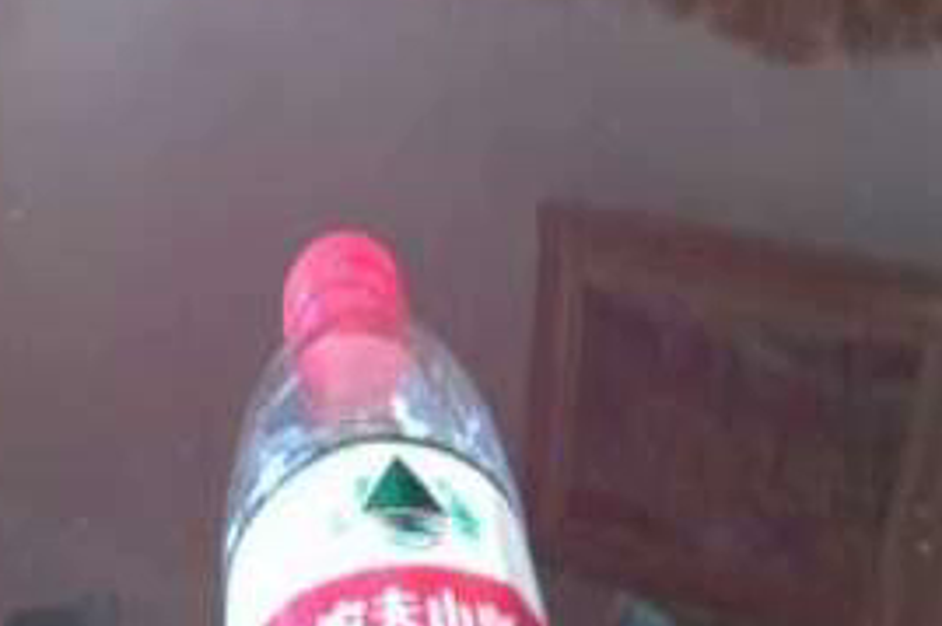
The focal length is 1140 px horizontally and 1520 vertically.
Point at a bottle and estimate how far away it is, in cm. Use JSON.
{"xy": [379, 596], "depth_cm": 18.4}
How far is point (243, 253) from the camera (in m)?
0.389
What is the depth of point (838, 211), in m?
0.403
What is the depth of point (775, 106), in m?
0.461
